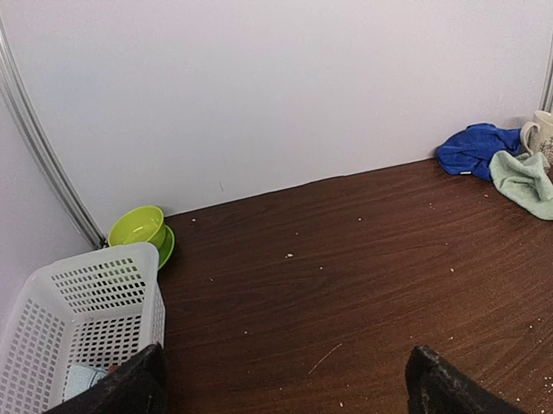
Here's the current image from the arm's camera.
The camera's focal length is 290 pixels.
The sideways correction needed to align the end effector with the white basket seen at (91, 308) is 31.4 cm to the left.
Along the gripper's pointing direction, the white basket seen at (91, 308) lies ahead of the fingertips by 22.0 cm.
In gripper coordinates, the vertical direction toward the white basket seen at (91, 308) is down.
